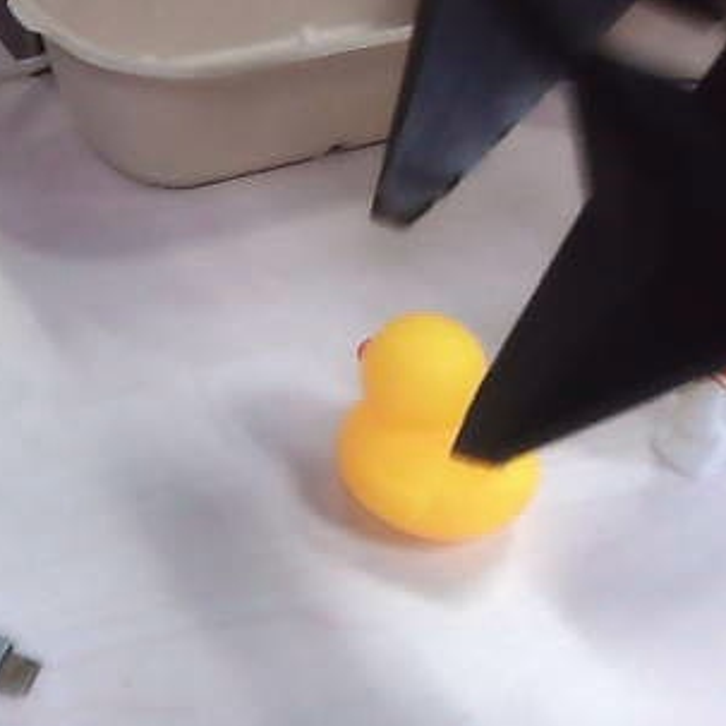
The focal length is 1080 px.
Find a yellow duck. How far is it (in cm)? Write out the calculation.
Pixel: (422, 363)
Edges: (374, 337), (471, 535)
Size in the image = √((471 − 374)² + (535 − 337)²) = 220 px
Physical size ≈ 4.9 cm
Depth = focal length × physical size / size in the image = 1080 × 4.9 / 220 = 24.1 cm
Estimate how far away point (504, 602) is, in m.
0.243
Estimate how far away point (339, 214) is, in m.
0.351
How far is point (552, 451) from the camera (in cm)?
27.8
